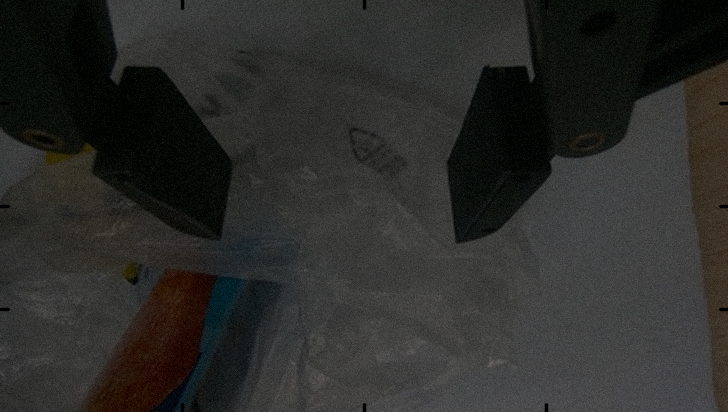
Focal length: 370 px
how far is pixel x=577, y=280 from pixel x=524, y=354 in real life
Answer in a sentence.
The real-world distance between pixel x=524, y=354 and pixel x=577, y=280 is approximately 7.4 cm.
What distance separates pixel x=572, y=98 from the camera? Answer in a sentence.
Looking through the camera, pixel x=572, y=98 is about 6.0 cm away.
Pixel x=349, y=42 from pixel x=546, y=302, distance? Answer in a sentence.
Pixel x=546, y=302 lies at a distance from pixel x=349, y=42 of about 18.1 cm.
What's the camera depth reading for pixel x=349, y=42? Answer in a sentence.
Seen from the camera, pixel x=349, y=42 lies at a depth of 14.4 cm.
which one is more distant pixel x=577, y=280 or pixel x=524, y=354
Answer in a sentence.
Of pixel x=577, y=280 and pixel x=524, y=354, the one sitting further away is pixel x=524, y=354.
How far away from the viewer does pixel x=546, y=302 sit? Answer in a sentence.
The depth of pixel x=546, y=302 is 21.8 cm.
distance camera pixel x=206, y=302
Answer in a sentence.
The depth of pixel x=206, y=302 is 14.7 cm.
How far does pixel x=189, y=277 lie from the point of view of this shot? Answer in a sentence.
Looking through the camera, pixel x=189, y=277 is about 15.6 cm away.
